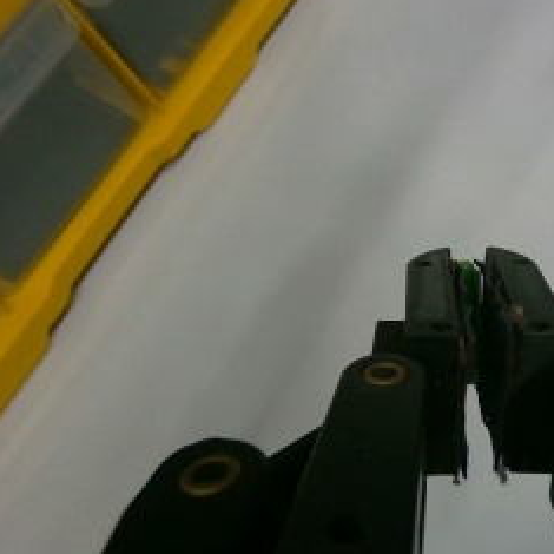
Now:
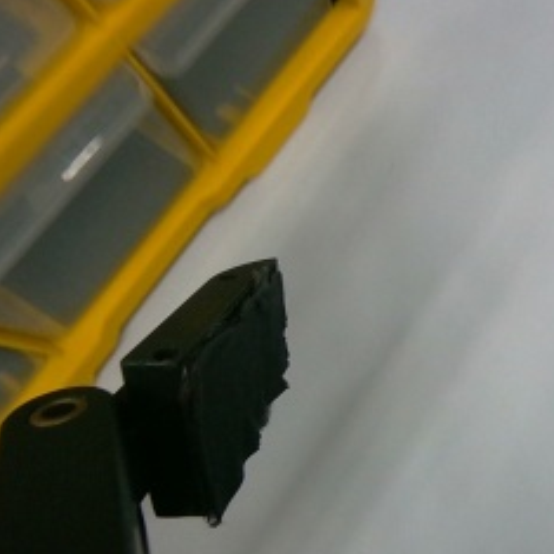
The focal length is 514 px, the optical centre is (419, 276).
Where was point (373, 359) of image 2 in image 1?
[333, 297]
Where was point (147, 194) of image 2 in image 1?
[90, 143]
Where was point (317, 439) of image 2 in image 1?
[280, 379]
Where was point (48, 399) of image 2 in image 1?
on the gripper
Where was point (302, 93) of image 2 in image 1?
[246, 42]
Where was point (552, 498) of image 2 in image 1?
hidden
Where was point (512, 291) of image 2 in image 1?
[468, 220]
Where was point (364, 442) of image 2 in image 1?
[328, 377]
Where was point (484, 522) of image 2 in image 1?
hidden
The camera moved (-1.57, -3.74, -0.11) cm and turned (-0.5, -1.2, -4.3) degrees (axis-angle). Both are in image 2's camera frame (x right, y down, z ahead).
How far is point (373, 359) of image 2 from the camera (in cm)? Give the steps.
In image 1: (333, 297)
Lens distortion: small
Without the rotation = (333, 297) rotated by (0.5, 1.2, 4.3) degrees = (343, 286)
Shift in y = 286 - 359 = -73 px
Pixels from centre = 286 - 276 = 10 px
Depth = (focal length × move down - pixels from centre × move ahead) / shift = (514 × (-3.74) - 10 × (-0.11)) / (-73) = (-1922.36 - (-1.1)) / (-73) = -1921.26 / (-73) = 26.3 cm
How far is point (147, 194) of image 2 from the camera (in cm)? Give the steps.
In image 1: (90, 143)
Lens distortion: small
Without the rotation = (90, 143) rotated by (0.5, 1.2, 4.3) degrees = (115, 116)
Shift in y = 116 - 194 = -78 px
Pixels from centre = 116 - 276 = -160 px
Depth = (focal length × move down - pixels from centre × move ahead) / shift = (514 × (-3.74) - (-160) × (-0.11)) / (-78) = (-1922.36 - 17.6) / (-78) = -1939.96 / (-78) = 24.9 cm
